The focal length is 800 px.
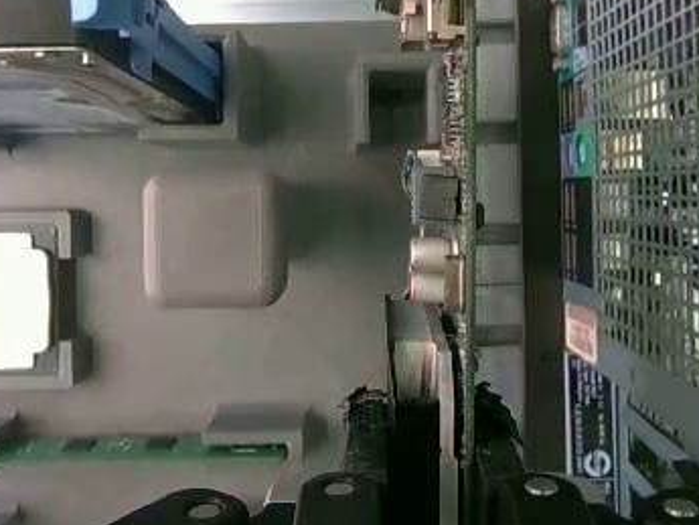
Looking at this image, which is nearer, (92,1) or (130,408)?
(92,1)

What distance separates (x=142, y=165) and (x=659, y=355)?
19.8cm

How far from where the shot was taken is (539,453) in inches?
11.88

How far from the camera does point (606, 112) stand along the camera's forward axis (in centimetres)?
24.0

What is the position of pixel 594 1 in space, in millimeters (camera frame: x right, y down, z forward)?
(79, -84, 245)

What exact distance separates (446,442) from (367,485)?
0.030 meters

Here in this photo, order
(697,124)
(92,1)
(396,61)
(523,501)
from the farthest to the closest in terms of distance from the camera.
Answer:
(396,61)
(697,124)
(92,1)
(523,501)

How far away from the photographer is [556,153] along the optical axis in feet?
0.965

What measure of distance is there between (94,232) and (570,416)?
0.634 feet

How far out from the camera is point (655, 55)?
0.197 meters

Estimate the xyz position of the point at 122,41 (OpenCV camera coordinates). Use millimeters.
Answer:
(-49, -48, 172)

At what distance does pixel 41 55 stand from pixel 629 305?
165 millimetres

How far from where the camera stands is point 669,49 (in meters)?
0.189

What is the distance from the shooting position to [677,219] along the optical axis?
187mm

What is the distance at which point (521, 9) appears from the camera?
0.952 ft

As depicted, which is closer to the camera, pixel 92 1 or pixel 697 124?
pixel 92 1

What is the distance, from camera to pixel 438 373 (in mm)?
142

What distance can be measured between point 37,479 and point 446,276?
0.231 metres

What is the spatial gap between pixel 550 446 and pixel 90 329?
0.589 feet

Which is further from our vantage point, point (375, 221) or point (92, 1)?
point (375, 221)

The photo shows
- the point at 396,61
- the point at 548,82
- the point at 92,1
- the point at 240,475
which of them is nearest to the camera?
the point at 92,1

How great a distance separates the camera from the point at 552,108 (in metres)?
0.292

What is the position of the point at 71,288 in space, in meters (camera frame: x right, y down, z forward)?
(-0.105, 0.009, 0.310)
